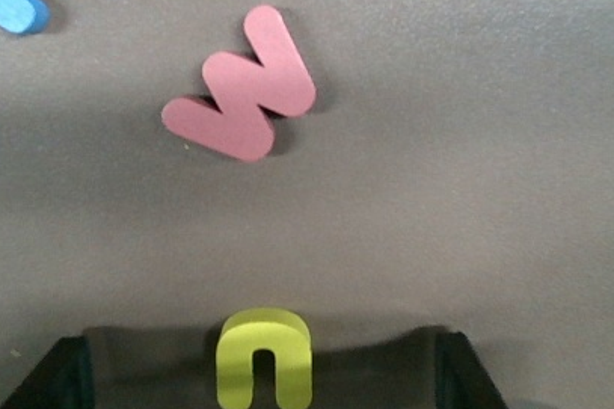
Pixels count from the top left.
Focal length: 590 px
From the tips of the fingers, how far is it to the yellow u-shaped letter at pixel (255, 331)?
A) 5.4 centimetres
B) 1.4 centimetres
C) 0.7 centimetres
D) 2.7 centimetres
D)
